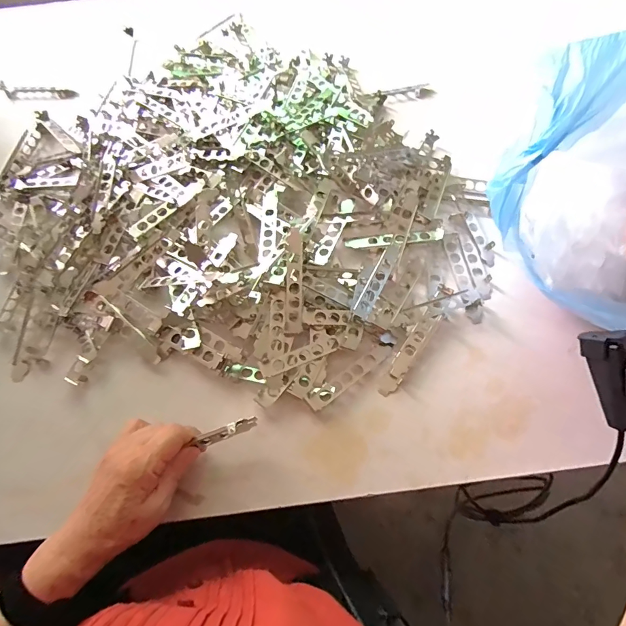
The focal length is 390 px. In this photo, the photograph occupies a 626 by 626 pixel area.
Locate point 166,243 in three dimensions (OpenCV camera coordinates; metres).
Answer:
(-0.189, -0.090, 0.500)

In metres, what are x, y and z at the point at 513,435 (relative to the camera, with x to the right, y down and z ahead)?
(0.207, 0.127, 0.400)

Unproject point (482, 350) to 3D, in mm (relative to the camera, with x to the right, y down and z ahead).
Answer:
(192, 42, 437)

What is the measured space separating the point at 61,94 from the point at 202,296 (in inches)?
18.43

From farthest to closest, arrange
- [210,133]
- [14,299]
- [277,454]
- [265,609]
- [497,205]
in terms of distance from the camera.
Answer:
[210,133], [14,299], [277,454], [497,205], [265,609]

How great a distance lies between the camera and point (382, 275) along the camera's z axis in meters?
0.464

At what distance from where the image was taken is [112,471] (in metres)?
0.337

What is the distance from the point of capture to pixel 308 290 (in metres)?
0.445

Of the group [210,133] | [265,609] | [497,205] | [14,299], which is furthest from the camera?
[210,133]

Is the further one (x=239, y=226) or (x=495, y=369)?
(x=239, y=226)

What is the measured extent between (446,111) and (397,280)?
30.6cm

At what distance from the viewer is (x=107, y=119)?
0.573 meters

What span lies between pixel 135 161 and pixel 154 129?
6.7 centimetres

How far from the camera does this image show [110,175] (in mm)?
525

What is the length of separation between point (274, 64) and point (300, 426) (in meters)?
0.537

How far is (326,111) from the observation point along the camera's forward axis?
21.99 inches

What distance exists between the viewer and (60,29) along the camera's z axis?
0.672m

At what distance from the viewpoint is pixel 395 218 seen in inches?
19.79

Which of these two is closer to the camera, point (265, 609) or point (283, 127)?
point (265, 609)

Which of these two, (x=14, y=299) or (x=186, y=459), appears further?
(x=14, y=299)

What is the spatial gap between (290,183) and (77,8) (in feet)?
1.882

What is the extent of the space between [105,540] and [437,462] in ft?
1.019

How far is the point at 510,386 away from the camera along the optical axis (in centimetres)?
41.6
